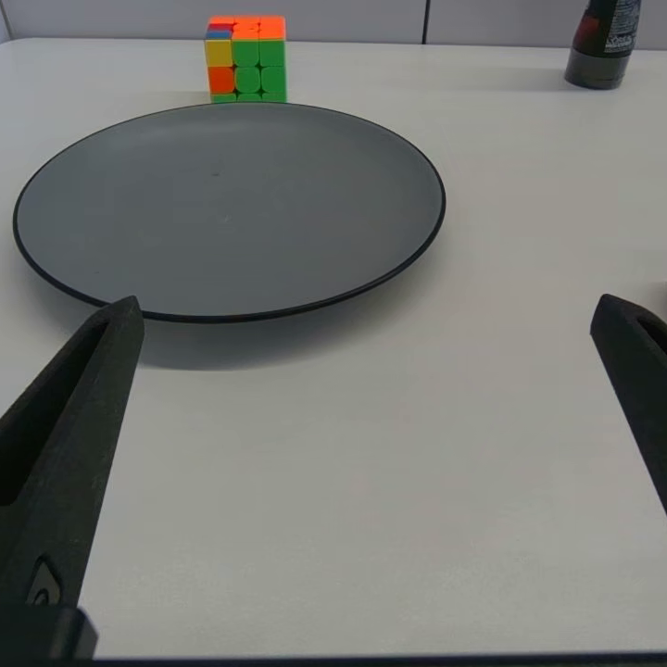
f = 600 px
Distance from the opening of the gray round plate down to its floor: 1.6 centimeters
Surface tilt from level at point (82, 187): 22°
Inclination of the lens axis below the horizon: 42°
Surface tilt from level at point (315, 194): 3°
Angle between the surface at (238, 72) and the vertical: 0°
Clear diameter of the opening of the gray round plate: 20.7 centimeters
